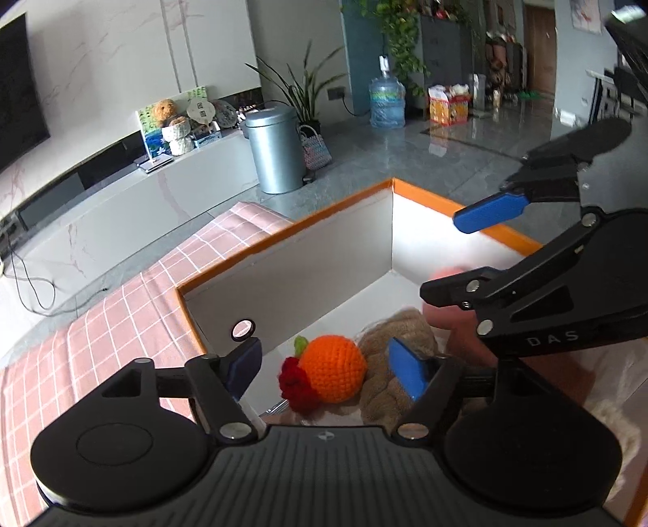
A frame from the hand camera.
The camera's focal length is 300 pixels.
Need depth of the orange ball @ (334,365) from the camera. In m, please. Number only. 0.155
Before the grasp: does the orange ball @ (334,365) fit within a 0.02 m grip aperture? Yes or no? no
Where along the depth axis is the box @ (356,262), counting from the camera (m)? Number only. 0.270
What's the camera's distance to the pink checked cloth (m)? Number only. 0.295
